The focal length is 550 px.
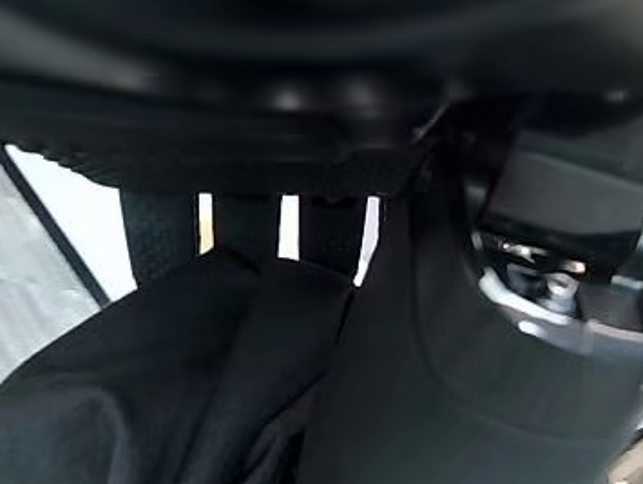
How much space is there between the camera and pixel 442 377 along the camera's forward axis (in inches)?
2.55

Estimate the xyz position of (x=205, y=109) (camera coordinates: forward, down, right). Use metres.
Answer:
(0.059, -0.014, -0.012)

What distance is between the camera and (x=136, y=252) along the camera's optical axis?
123mm

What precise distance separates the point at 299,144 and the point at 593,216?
3.5 centimetres

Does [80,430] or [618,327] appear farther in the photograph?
[80,430]

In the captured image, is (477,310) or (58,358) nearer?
(477,310)

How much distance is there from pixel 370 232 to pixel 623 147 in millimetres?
63

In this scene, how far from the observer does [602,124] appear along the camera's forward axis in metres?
0.063

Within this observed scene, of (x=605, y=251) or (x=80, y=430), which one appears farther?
(x=80, y=430)

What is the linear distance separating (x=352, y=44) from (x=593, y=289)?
4.0cm

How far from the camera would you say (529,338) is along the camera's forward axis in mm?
60

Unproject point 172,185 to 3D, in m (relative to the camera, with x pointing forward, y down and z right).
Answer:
(0.083, -0.008, -0.022)

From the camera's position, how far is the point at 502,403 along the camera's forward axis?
64 millimetres

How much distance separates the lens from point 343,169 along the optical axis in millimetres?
77

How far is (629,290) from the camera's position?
0.220 feet

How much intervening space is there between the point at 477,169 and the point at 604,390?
2.9 cm

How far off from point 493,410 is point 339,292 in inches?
2.15

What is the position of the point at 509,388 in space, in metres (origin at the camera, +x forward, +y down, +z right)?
(0.063, 0.017, 0.022)

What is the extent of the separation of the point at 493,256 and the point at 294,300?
0.185 ft

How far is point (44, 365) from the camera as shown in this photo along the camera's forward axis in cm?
10.3

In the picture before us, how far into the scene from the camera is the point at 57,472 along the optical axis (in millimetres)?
90
